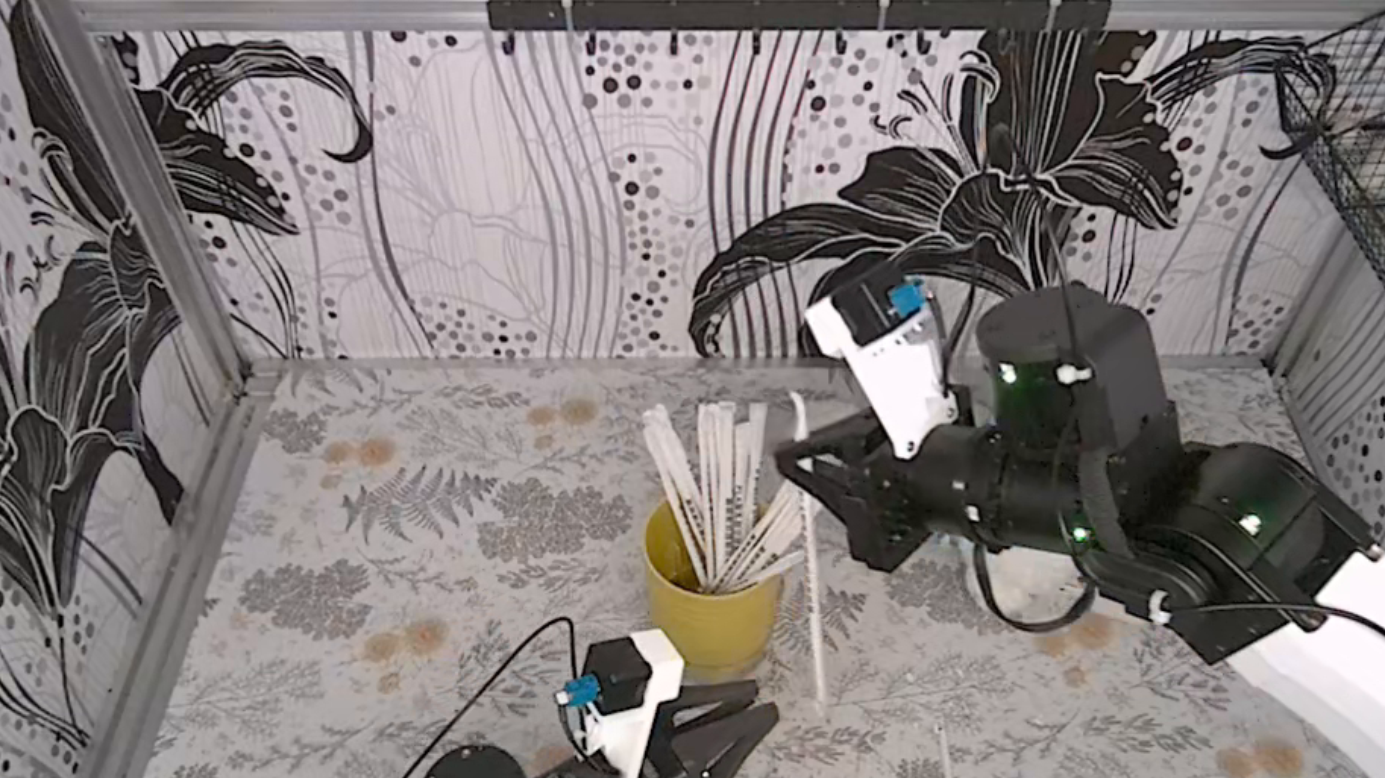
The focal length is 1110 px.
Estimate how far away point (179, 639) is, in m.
1.03
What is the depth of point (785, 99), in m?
1.04
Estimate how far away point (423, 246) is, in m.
1.16
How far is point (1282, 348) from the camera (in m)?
1.25
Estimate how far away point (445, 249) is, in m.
1.16
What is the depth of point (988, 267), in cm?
118.3
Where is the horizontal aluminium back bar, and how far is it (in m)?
(774, 5), 0.951 m
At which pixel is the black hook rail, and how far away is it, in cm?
(499, 14), 92.1 cm
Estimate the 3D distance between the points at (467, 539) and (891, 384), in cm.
63.5
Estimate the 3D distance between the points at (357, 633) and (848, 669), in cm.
45.3
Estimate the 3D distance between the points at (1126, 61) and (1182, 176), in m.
0.15
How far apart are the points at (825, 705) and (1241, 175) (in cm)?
67.3
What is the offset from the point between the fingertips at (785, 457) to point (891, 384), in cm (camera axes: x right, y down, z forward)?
4.6, -3.6, -9.8
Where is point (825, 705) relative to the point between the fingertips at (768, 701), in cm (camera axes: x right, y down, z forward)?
6.6, 6.1, 27.1
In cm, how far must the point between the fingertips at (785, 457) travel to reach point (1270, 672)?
28.7
